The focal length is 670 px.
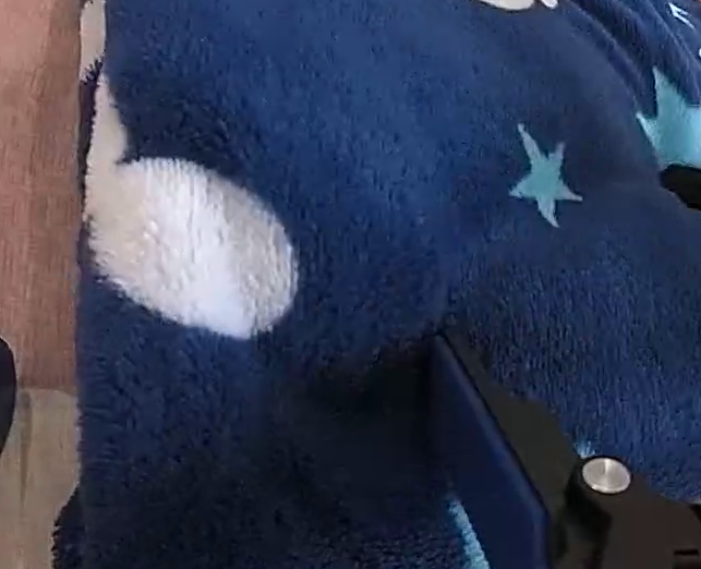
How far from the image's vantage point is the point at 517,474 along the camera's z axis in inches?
3.37

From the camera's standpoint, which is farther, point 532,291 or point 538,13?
point 538,13

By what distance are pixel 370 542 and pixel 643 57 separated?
0.205 m

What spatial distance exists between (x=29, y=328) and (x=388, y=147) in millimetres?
76

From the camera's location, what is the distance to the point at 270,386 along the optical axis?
10.3 cm

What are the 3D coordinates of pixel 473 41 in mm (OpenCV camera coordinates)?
(33, -60, 163)

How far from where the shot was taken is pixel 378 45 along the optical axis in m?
0.140

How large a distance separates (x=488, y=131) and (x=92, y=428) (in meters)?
0.105

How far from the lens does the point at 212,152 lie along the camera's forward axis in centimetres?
10.7

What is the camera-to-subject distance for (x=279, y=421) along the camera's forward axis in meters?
0.102

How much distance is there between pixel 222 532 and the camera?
0.092 metres

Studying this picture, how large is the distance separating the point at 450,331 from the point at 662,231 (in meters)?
0.072

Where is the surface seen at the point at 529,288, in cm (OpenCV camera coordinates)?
(3.6, 0.2, 13.1)

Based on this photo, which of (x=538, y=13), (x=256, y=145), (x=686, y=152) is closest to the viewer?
(x=256, y=145)

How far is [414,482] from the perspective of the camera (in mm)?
109

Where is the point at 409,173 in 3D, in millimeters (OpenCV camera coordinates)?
(11, -21, 127)

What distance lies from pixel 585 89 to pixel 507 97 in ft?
0.118

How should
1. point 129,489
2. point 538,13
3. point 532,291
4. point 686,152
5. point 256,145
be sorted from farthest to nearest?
point 686,152, point 538,13, point 532,291, point 256,145, point 129,489

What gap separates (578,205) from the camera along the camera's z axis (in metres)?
0.153

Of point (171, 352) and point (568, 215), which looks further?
point (568, 215)

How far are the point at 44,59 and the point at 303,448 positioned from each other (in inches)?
4.76

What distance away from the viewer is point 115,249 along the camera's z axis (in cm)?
9.6
